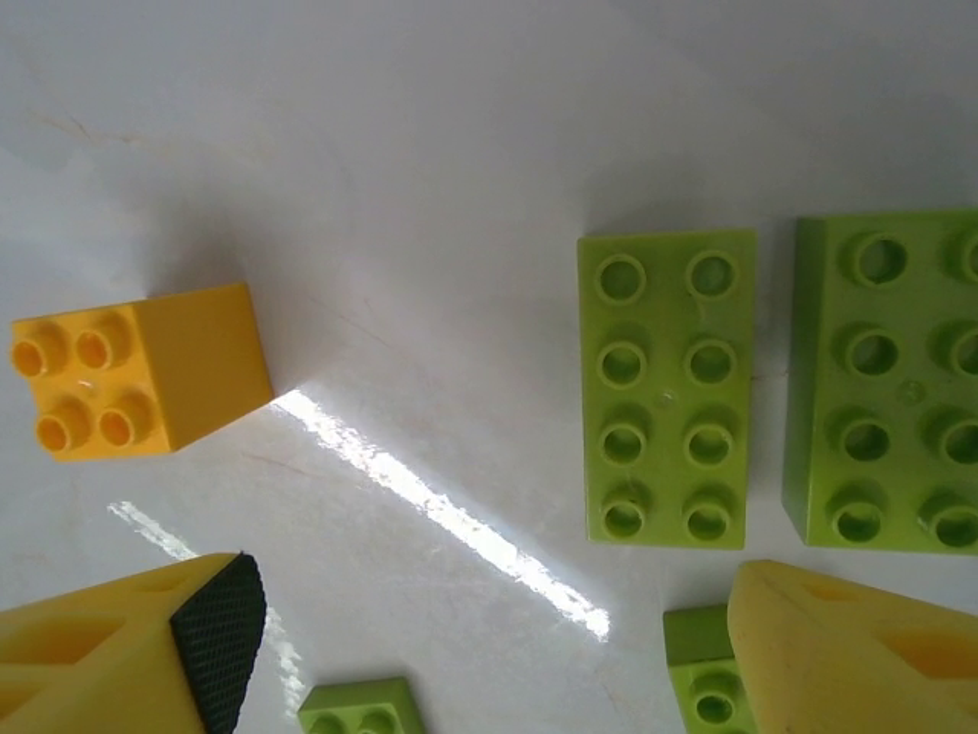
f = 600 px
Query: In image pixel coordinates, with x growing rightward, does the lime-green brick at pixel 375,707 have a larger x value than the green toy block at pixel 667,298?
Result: no
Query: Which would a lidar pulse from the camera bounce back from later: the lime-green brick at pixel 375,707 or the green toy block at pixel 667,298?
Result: the lime-green brick
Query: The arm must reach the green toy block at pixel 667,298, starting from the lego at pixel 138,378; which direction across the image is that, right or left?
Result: right
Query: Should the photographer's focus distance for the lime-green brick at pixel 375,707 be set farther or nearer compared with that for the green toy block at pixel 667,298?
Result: farther
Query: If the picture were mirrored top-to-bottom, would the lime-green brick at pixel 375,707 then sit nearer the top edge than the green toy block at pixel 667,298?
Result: yes
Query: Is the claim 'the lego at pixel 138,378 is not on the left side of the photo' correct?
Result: no
